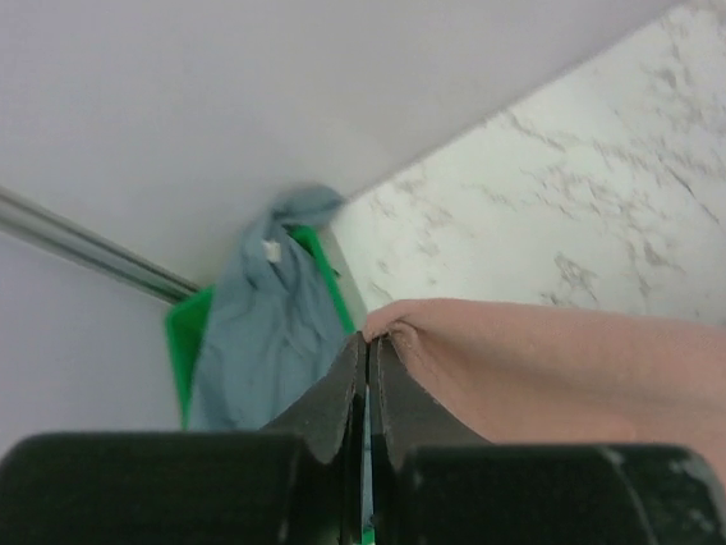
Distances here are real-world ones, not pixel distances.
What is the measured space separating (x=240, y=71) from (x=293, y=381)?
0.364m

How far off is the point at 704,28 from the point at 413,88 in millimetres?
363

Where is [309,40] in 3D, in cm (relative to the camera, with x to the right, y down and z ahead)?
(-5.2, -22.7, 49.3)

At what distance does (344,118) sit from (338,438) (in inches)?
21.81

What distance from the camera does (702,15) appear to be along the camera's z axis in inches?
23.73

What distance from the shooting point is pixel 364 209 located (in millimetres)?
701

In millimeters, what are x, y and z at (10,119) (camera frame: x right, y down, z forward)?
(-315, -137, 452)

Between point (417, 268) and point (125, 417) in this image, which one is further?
point (417, 268)

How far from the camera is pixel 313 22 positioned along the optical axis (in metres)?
0.479

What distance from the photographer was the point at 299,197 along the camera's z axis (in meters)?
0.658

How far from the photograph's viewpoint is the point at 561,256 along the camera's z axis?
1.856 ft

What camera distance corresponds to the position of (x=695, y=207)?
526 mm

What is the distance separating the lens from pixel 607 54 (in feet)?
2.086

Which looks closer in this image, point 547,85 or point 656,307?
point 656,307

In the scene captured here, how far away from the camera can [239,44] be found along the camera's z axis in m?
0.471

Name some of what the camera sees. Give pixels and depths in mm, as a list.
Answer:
- grey-blue t-shirt (271, 331): 671 mm

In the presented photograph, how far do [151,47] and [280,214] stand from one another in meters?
0.248

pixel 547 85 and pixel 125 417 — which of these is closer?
pixel 125 417
